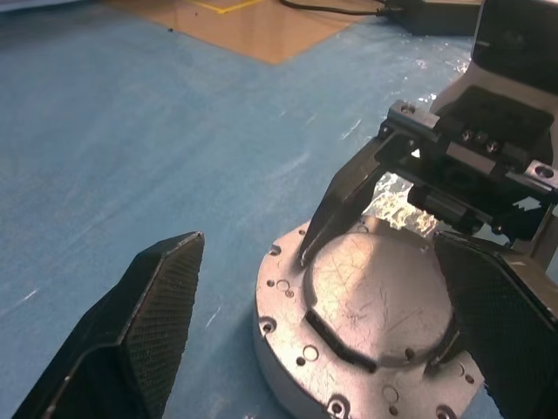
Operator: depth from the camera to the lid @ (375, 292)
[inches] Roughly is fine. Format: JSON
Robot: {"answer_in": 5}
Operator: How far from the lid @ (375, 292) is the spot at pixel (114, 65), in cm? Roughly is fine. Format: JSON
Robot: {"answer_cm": 33}
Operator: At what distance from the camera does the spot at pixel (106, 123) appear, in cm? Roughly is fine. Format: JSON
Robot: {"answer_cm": 26}
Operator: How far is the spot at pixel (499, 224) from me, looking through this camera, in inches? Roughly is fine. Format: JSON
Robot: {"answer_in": 6}
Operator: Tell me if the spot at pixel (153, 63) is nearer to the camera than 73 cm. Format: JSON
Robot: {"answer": true}
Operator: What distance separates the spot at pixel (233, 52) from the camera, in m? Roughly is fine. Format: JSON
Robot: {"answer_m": 0.39}
